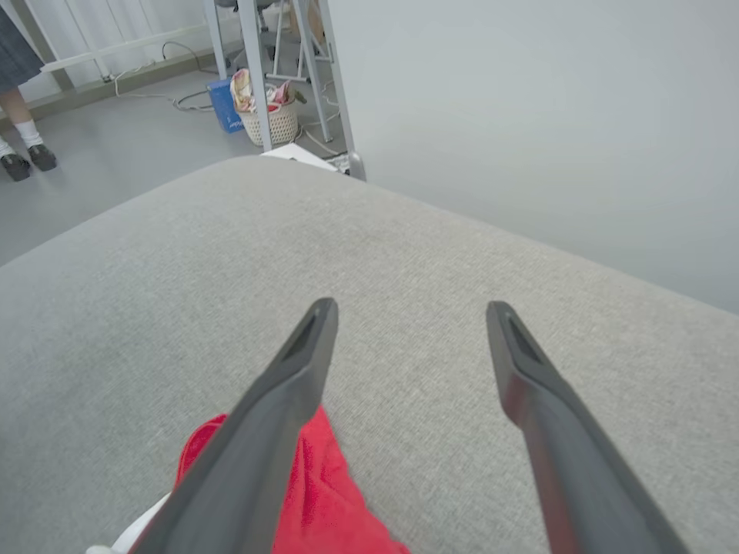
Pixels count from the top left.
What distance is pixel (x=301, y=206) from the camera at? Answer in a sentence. From the lens, pixel (x=301, y=206) is about 45.6 centimetres away.
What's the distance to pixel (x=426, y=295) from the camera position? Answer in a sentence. Pixel (x=426, y=295) has a depth from the camera of 31.3 centimetres.
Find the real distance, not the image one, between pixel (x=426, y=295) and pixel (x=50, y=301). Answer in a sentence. The real-world distance between pixel (x=426, y=295) and pixel (x=50, y=301) is approximately 38.2 centimetres.
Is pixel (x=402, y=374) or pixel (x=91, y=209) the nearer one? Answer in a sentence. When pixel (x=402, y=374) and pixel (x=91, y=209) are compared by distance to the camera, the closer is pixel (x=402, y=374).
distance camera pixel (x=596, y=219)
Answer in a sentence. The depth of pixel (x=596, y=219) is 49.9 centimetres.
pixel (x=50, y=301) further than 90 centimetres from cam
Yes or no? No
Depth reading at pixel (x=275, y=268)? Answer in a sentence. Pixel (x=275, y=268) lies at roughly 36.8 centimetres from the camera.
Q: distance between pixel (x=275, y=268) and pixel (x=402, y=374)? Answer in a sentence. Measured in 3D, the distance from pixel (x=275, y=268) to pixel (x=402, y=374) is 17.3 centimetres.
